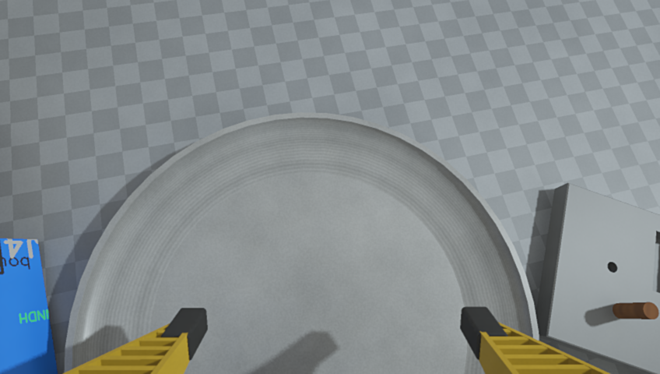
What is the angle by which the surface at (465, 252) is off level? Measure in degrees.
18 degrees

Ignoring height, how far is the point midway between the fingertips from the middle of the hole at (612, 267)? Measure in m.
0.129 m

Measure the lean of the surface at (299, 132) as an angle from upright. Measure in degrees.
62 degrees

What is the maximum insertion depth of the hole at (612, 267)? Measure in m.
0.004 m

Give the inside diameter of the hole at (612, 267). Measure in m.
0.005 m

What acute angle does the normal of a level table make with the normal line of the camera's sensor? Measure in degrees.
18 degrees

